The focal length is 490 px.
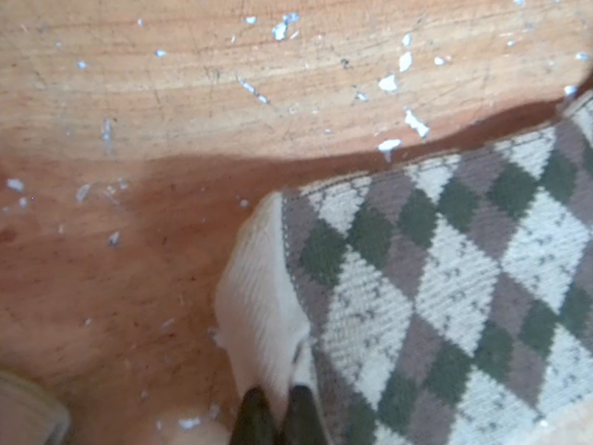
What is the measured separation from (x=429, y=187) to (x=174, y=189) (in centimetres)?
6.6

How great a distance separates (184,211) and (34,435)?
0.050 m

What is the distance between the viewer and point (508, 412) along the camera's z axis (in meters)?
0.141

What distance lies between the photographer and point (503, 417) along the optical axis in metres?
0.140

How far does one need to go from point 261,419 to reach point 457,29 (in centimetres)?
10.8

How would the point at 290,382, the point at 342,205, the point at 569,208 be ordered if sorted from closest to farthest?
the point at 290,382 < the point at 342,205 < the point at 569,208

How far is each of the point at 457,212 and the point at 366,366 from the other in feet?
0.144

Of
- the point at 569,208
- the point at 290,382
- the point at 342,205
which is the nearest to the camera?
the point at 290,382

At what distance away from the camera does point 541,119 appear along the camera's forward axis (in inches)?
5.80

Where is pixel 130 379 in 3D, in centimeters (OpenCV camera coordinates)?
(-3.7, 3.1, 11.5)

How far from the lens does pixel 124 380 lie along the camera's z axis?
11.4 centimetres

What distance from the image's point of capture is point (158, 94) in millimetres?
113

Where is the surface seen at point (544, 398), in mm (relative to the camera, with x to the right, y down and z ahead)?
(66, 42, 145)

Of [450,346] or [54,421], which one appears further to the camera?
[450,346]

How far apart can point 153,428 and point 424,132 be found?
9.5 cm

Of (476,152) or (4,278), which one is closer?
(4,278)

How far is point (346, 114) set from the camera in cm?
12.8

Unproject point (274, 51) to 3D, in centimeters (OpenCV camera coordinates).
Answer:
(-0.6, -4.1, 12.1)

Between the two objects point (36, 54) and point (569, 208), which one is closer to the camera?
point (36, 54)

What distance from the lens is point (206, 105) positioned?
0.116 meters

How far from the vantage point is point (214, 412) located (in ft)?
0.397

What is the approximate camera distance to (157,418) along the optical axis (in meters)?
0.117
